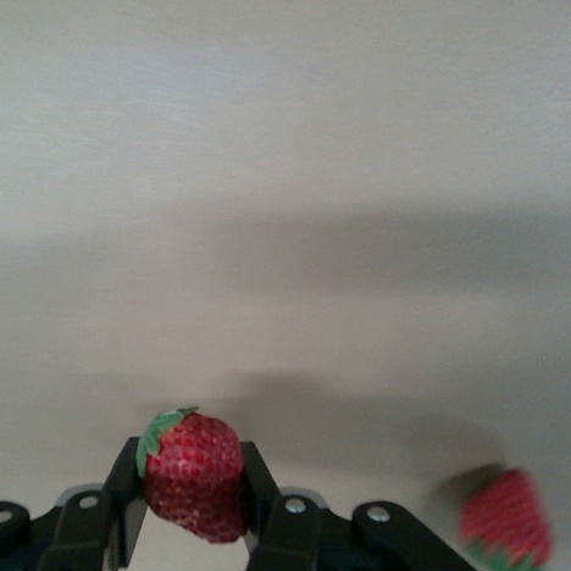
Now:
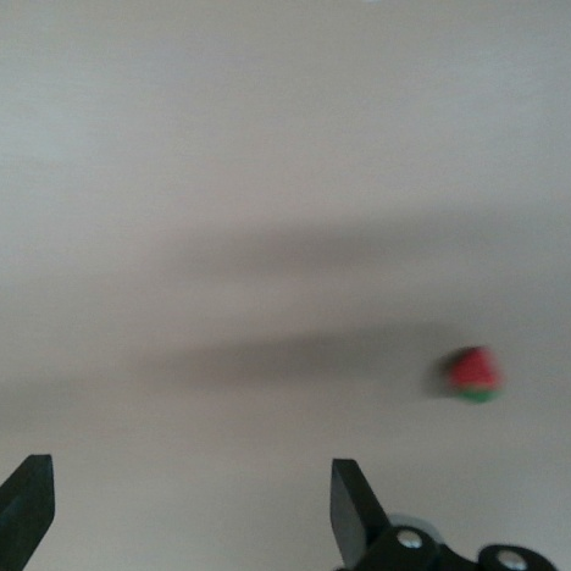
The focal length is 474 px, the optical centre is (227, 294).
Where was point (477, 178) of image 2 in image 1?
[523, 164]
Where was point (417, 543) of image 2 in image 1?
on the gripper
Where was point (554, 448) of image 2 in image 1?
out of view
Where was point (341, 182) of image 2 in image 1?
[255, 163]
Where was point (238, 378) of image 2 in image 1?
[94, 475]
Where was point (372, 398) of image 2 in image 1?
hidden
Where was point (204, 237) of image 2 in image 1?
[29, 249]
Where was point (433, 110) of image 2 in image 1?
[436, 27]
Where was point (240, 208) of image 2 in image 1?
[84, 203]
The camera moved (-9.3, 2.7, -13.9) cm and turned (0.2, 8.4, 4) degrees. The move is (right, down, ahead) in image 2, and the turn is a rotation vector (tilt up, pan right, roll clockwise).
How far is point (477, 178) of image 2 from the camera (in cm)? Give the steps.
Match in image 1: (523, 164)
Lens distortion: small
Without the rotation = (523, 164) rotated by (-0.2, -8.4, -4) degrees = (425, 159)
Shift in x = 425 - 477 = -52 px
Pixels from centre = 425 - 227 = 198 px
Depth = (focal length * move right - pixels from centre * move ahead) / shift = (474 * (-9.3) - 198 * (-13.9)) / (-52) = (-4408.2 - (-2752.2)) / (-52) = -1656 / (-52) = 31.8 cm
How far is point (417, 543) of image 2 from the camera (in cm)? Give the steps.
Match in image 1: it moves with the camera, so can't triangulate
Estimated depth ≈ 10.1 cm
